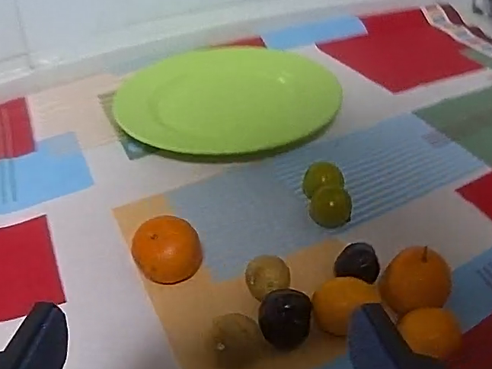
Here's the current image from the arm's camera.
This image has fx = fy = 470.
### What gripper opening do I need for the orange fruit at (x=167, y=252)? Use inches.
1.6 inches.

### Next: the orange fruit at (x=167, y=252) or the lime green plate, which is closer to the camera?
The orange fruit.

